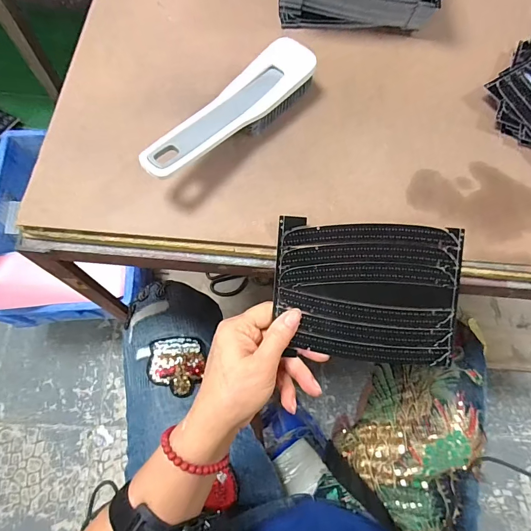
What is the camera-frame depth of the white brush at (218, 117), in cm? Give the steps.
Opposite edges: (157, 177), (309, 49)
True size across the line of sight ≈ 17.6 cm
Size in pixels = √((309 - 157)² + (177 - 49)²) = 199 px
Focal length ≈ 360 px
Distance from the camera = focal length · true size / size in pixels = 360 · 17.6 / 199 = 31.8 cm
